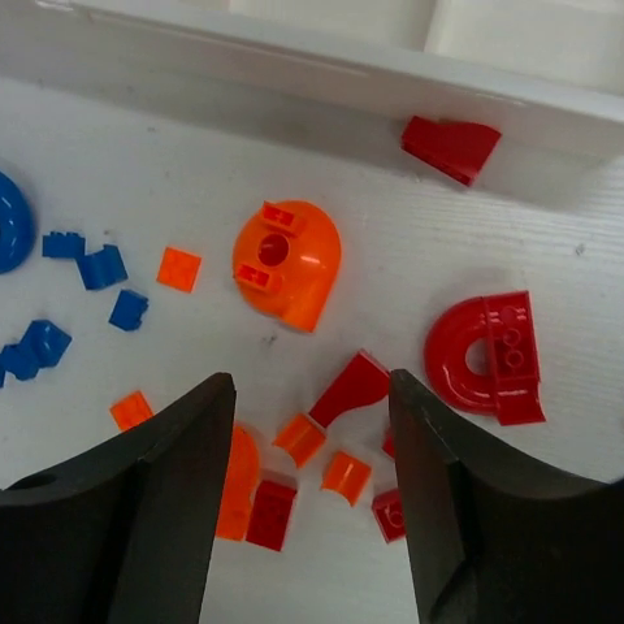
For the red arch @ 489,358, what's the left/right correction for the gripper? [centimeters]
Right by 6.4 centimeters
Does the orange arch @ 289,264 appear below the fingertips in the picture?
No
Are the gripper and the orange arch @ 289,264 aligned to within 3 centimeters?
Yes
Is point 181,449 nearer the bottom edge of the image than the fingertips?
Yes
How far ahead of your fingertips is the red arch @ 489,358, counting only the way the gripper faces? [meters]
Roughly 0.028 meters
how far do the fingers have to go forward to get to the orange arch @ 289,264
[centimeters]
Roughly 5.8 centimeters
